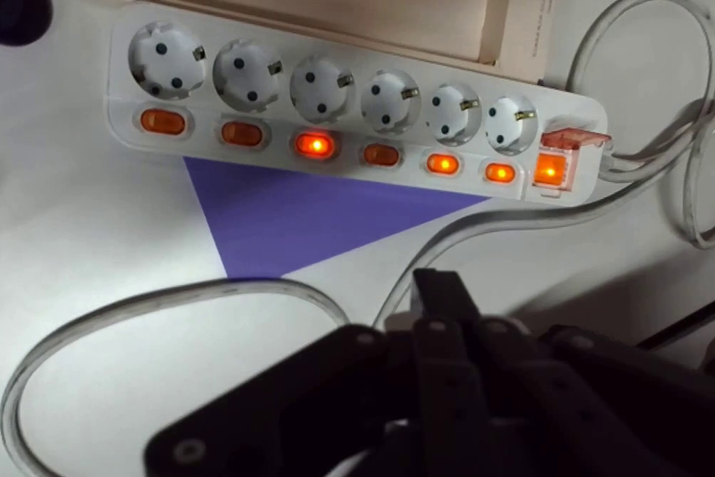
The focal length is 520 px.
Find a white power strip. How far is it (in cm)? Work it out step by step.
Location: (342, 102)
Opposite edges: (108, 69), (601, 158)
Apparent size = √((601 − 108)² + (158 − 69)²) = 501 px
Real size ≈ 31.2 cm
Depth = focal length × real size ÷ apparent size = 520 × 31.2 ÷ 501 = 32.4 cm
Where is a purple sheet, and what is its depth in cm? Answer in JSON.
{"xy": [313, 215], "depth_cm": 35.2}
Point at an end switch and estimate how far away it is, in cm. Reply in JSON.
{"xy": [550, 170], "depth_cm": 35.1}
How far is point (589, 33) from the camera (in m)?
0.382
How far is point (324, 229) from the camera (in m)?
0.356
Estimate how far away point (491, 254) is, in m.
0.396
